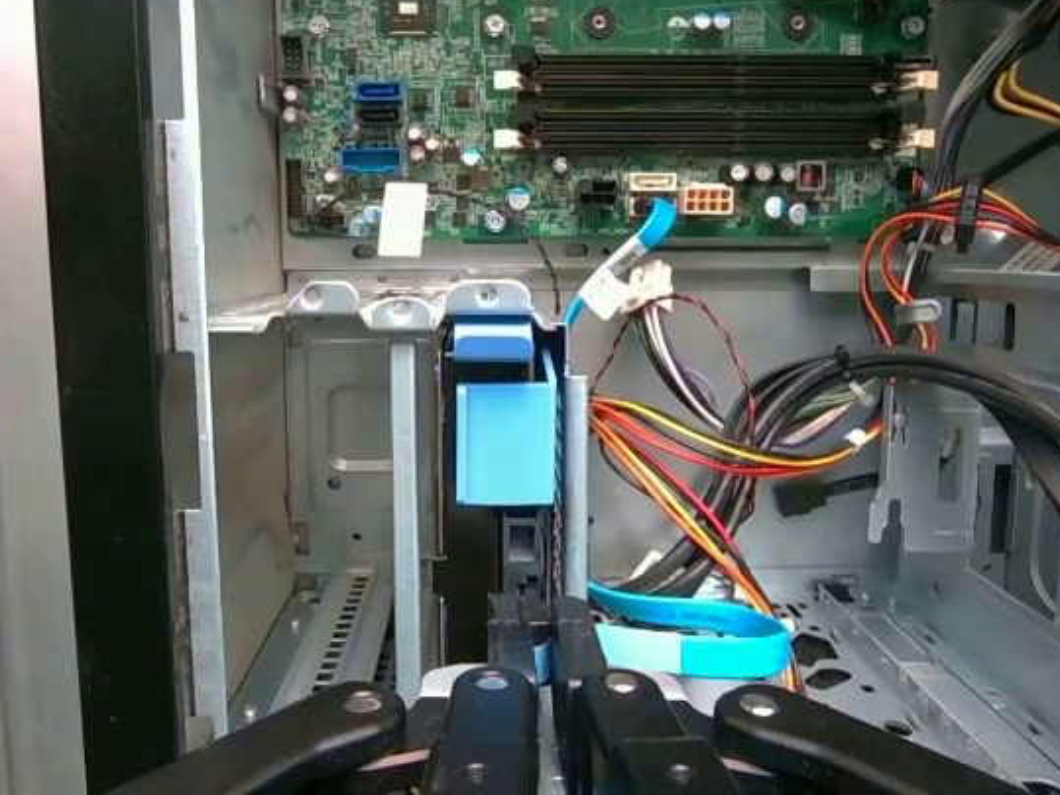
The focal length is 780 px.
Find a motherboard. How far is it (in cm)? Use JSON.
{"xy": [559, 38], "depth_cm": 28.9}
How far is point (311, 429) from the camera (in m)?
0.32
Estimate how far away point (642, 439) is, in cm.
26.7
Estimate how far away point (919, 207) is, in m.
0.27
